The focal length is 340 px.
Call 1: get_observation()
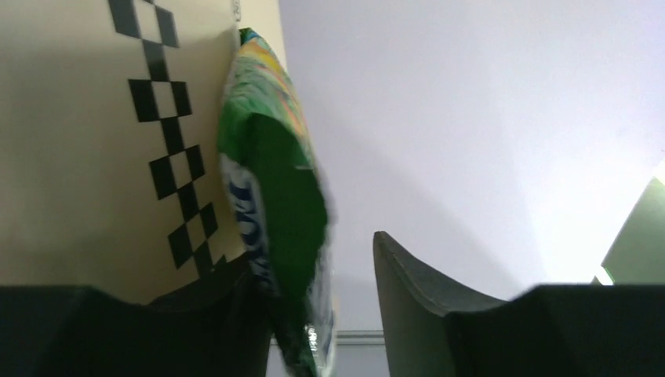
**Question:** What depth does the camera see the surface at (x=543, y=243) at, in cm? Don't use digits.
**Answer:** sixty-one centimetres

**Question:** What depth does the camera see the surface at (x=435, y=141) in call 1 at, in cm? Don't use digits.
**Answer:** forty-seven centimetres

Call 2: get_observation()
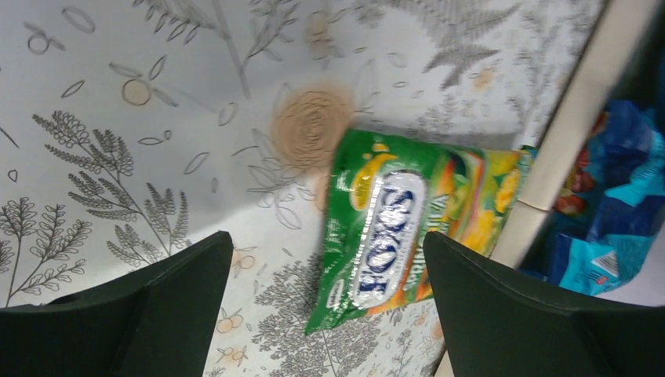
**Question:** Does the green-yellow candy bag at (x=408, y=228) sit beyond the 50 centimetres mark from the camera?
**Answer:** nope

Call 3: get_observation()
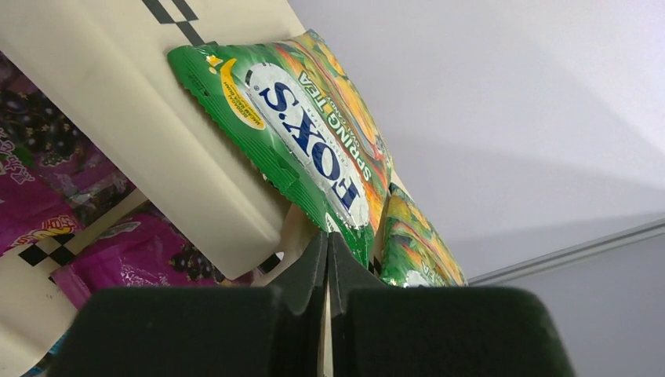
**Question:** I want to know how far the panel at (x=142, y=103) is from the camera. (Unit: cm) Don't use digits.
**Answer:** eleven centimetres

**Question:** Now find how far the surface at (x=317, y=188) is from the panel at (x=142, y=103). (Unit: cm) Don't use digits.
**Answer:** eight centimetres

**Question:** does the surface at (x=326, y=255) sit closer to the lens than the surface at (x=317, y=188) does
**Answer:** yep

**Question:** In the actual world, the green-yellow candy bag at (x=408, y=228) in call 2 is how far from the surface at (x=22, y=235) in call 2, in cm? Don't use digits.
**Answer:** eighteen centimetres

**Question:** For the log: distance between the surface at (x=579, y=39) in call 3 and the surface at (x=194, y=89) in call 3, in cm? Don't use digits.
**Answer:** forty-nine centimetres

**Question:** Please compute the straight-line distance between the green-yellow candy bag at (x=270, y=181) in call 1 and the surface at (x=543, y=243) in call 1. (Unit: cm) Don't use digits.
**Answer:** sixty-six centimetres

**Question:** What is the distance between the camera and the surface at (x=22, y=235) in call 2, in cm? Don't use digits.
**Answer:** twelve centimetres

